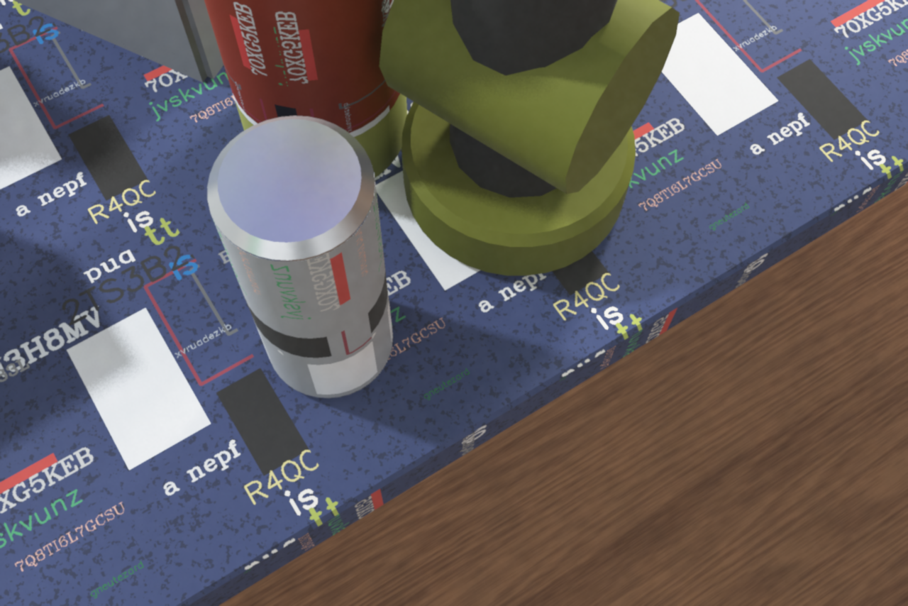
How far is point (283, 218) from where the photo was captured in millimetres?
329

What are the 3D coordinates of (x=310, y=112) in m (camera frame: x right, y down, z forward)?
(-0.058, -0.077, 0.429)

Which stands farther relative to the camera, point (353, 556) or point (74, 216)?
point (353, 556)

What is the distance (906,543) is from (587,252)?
109.0 cm

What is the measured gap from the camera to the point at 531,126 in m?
0.375

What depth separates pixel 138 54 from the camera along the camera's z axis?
518mm

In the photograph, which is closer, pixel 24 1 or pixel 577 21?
pixel 577 21

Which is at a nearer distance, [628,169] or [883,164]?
[628,169]

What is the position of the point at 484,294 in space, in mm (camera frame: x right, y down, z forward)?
(13, -4, 467)

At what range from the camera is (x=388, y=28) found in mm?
386

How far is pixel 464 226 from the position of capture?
0.443m

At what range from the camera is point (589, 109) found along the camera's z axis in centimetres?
36.1

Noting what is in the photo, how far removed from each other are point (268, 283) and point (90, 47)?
24.2cm

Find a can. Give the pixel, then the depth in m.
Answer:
(306,250), 0.327 m

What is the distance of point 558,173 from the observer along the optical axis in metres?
0.382

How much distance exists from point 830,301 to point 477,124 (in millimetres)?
1237

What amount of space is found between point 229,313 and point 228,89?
11.8 cm

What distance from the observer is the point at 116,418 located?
44.2 centimetres
